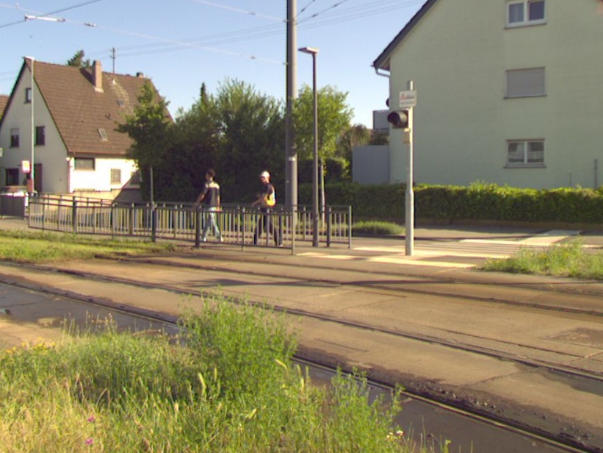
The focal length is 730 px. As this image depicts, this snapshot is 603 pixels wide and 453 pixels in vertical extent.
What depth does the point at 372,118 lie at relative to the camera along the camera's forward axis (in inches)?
1320

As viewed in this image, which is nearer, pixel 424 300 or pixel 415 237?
pixel 424 300

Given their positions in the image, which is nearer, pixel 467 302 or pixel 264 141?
pixel 467 302

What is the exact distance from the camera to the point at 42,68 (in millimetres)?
50268

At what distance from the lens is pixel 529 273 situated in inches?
473

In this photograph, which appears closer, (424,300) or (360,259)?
(424,300)

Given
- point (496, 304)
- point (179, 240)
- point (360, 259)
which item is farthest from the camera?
point (179, 240)

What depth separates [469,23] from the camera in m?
30.6

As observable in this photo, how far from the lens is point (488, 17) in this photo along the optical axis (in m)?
30.1

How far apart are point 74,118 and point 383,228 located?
32802 millimetres

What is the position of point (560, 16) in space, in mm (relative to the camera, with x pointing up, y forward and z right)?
(7952, 28685, 10035)

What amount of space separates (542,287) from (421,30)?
75.2 feet

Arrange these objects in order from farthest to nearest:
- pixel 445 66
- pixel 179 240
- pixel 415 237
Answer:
pixel 445 66 → pixel 415 237 → pixel 179 240

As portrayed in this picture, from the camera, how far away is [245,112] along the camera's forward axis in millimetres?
31082

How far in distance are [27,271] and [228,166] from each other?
20.1m

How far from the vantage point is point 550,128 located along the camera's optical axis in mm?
29070

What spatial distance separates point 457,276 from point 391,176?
2111 cm

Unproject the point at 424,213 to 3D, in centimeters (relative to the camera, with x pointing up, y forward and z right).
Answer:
(46, 2638, 434)

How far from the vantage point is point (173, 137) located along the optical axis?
29.9 m

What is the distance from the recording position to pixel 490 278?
11.6 meters

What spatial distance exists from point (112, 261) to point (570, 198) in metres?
15.1

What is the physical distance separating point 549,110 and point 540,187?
9.63 ft

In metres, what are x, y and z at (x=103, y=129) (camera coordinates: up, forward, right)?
(6.62, 50.71, -14.01)
